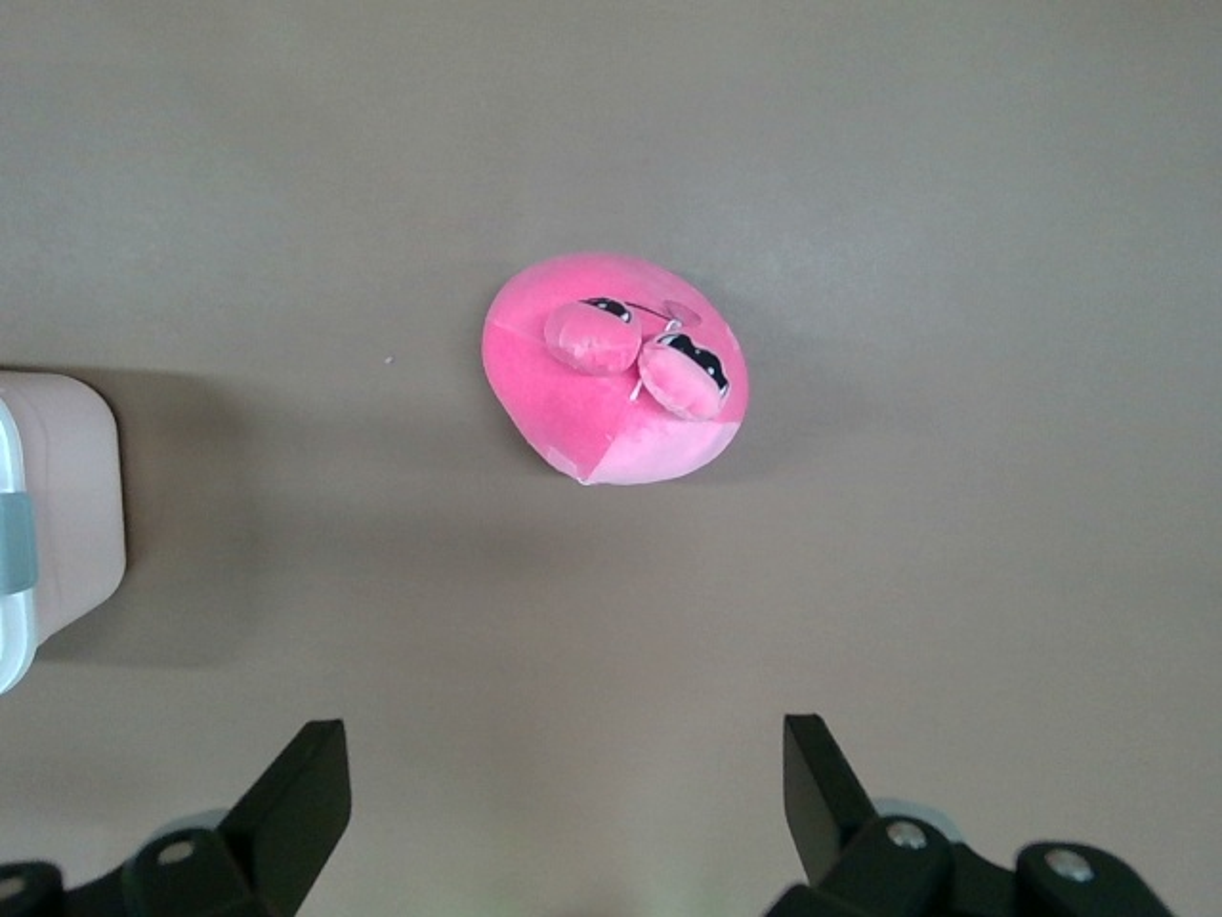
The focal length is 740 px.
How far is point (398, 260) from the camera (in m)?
0.573
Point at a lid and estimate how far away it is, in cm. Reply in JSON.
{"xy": [20, 553], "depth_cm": 47.1}
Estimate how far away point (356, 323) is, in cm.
58.3
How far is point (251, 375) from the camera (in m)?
0.593
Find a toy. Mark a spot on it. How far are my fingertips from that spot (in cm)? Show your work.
Where the fingertips would meet: pixel (566, 730), depth ~ 16.4 cm
Toy: pixel (613, 363), depth ~ 41.7 cm
Ahead = object depth - fingertip depth = 41.7 - 16.4 = 25.3 cm
Right of the fingertips ~ 1.0 cm
Down from the fingertips ~ -11.5 cm
Straight-line distance = sqrt(ahead**2 + right**2 + down**2) = sqrt(25.3**2 + 1.0**2 + (-11.5)**2) = 27.8 cm
